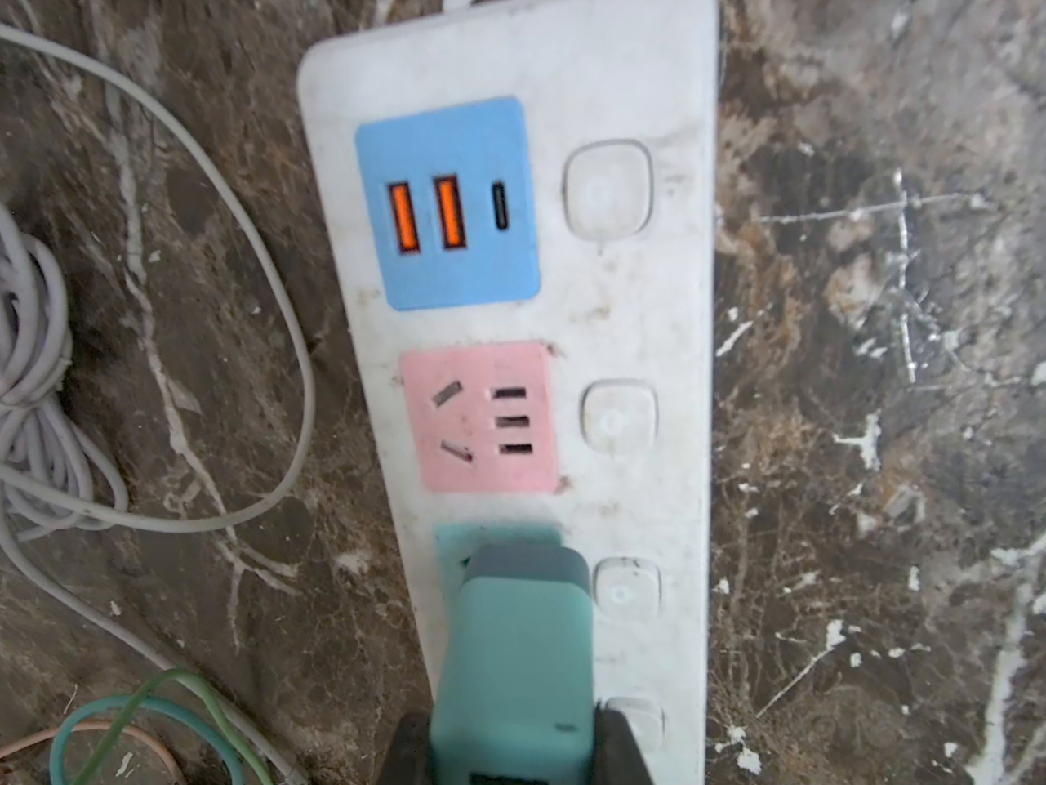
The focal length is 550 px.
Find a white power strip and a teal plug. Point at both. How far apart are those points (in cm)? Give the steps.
White power strip: pixel (509, 127), depth ~ 10.0 cm
Teal plug: pixel (514, 702), depth ~ 8.4 cm
Gap in the image plane ~ 9.1 cm
Depth gap = 10.0 - 8.4 = 1.6 cm
Distance = sqrt(gap in the image plane**2 + depth gap**2) = sqrt(9.1**2 + 1.6**2) = 9.2 cm
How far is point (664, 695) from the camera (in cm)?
14.2
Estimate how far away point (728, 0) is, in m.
0.11
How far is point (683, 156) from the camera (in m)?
0.10
